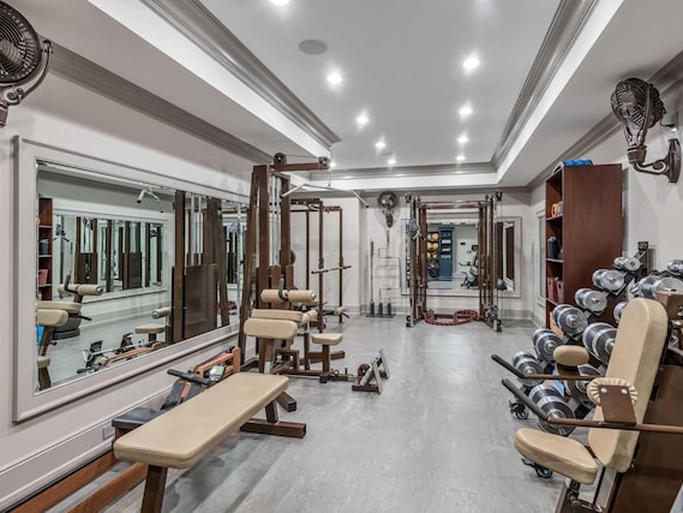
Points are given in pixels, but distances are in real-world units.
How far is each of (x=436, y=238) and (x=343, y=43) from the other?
598 cm

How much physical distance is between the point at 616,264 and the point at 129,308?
13.3 ft

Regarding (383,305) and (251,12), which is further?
(383,305)

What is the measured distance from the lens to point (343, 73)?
3.60m

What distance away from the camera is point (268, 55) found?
10.8 feet

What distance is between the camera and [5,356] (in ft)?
7.13

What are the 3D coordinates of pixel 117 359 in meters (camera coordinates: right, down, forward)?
(-1.75, 0.81, 2.96)

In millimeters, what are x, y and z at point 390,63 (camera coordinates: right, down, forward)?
(453, -1762, 3374)

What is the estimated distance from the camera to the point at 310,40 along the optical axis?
9.91 ft

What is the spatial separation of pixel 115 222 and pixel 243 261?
1823mm

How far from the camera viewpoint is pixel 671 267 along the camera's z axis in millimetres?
2215

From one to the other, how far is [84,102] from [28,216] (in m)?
0.90

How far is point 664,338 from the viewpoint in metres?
1.47

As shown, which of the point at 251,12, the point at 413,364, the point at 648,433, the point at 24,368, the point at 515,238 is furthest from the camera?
the point at 515,238

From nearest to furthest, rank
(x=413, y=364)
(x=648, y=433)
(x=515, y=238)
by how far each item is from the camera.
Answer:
(x=648, y=433) → (x=413, y=364) → (x=515, y=238)

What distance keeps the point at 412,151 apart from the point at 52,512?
6.07 m

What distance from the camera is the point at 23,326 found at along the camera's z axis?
88.6 inches

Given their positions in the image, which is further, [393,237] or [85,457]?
[393,237]

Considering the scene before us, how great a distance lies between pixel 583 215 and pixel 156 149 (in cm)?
391

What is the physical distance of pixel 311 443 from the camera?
9.29 ft

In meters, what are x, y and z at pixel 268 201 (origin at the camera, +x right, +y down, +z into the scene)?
(-0.80, -0.61, 4.13)

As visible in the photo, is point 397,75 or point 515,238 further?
point 515,238

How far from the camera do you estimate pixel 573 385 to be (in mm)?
2807
